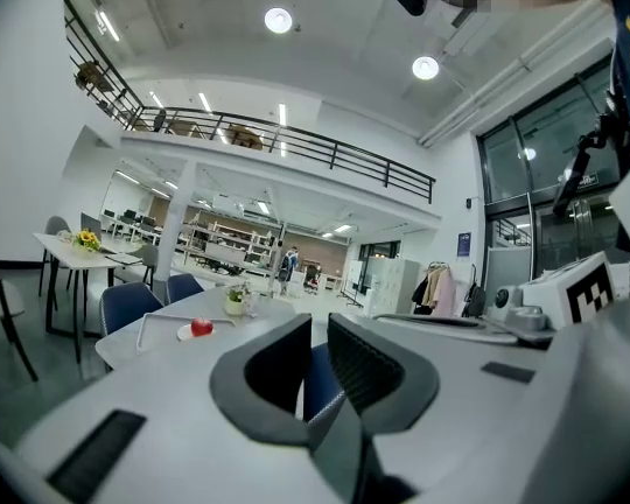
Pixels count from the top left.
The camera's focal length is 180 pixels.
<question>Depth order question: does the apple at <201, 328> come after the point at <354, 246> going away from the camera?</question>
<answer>No</answer>
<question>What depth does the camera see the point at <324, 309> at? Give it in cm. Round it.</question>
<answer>Around 515 cm</answer>
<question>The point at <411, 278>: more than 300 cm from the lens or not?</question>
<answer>Yes</answer>
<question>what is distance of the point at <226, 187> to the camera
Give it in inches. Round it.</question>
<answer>Around 182 in</answer>
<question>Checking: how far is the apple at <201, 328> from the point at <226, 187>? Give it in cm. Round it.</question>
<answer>Around 511 cm</answer>
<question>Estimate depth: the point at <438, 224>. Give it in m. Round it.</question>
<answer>Around 3.58 m</answer>
